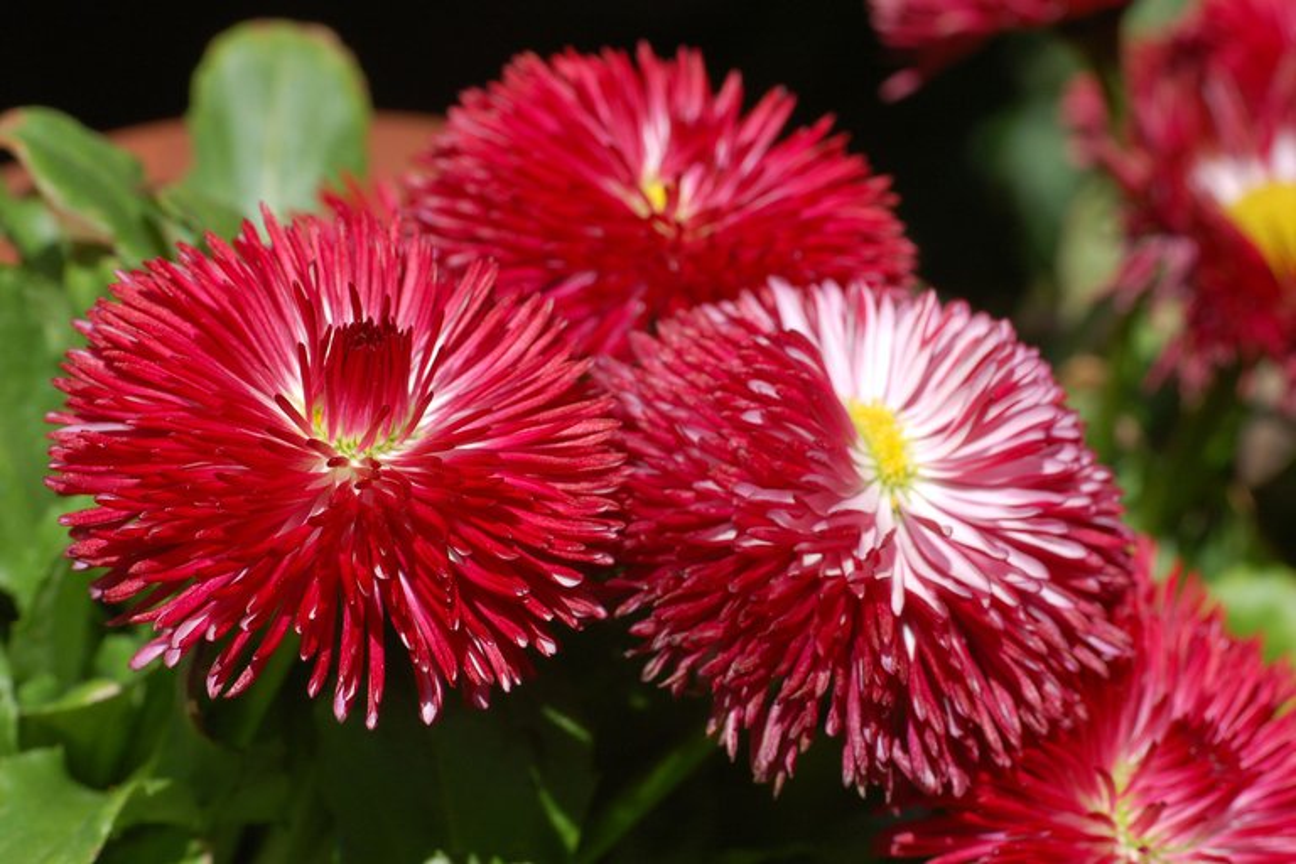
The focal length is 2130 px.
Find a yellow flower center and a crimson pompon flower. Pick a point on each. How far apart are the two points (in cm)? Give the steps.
Yellow flower center: pixel (883, 442), depth ≈ 18.1 cm
Crimson pompon flower: pixel (338, 463), depth ≈ 16.7 cm
Gap in the image plane ≈ 4.4 cm
Depth gap = 18.1 - 16.7 = 1.4 cm
Distance = √(gap in the image plane² + depth gap²) = √(4.4² + 1.4²) = 4.6 cm
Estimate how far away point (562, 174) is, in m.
0.19
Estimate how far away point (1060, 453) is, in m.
0.18
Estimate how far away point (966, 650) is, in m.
0.17
